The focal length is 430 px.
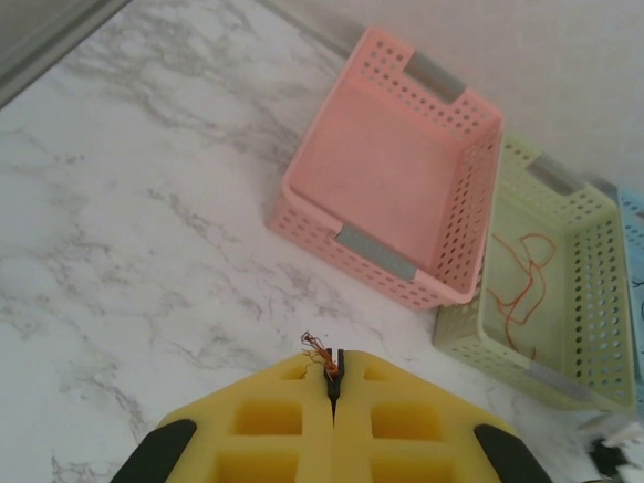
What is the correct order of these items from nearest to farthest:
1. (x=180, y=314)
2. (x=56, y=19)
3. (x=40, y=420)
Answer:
(x=40, y=420) < (x=180, y=314) < (x=56, y=19)

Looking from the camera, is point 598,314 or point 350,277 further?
point 598,314

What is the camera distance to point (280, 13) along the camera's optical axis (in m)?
0.589

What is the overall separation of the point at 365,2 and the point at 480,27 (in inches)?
5.95

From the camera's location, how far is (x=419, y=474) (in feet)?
0.197

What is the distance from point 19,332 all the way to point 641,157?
753 mm

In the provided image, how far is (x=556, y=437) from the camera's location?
0.479 m

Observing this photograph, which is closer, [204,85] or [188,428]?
[188,428]

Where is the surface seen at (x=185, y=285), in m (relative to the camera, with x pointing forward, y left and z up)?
(0.387, 0.122, -0.039)

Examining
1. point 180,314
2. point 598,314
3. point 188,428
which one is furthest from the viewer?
point 598,314

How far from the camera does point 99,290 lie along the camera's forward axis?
35.7 centimetres

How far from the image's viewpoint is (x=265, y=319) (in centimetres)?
40.2

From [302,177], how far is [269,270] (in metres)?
0.119

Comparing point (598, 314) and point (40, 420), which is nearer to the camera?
point (40, 420)

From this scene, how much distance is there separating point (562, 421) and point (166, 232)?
48.6 centimetres

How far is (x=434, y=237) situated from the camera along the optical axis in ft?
1.717

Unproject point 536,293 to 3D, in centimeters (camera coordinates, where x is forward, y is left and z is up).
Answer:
(55.3, -27.9, -6.8)

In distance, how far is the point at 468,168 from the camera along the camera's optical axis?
0.556 metres

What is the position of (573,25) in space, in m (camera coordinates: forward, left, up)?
(0.494, -0.294, 0.252)

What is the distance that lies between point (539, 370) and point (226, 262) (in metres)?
0.313

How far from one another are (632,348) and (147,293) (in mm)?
512

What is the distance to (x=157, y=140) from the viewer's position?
43.4 centimetres

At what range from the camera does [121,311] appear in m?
0.358
